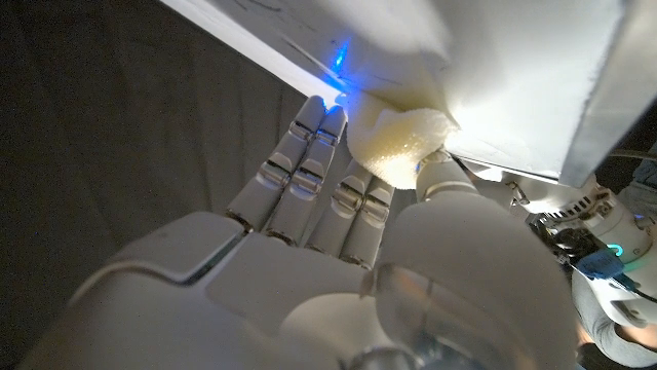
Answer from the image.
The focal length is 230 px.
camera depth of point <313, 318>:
5 cm.
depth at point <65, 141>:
39 cm.
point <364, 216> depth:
11 cm.
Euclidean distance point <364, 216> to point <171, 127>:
51 cm.
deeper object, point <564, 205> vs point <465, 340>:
Point <564, 205>.
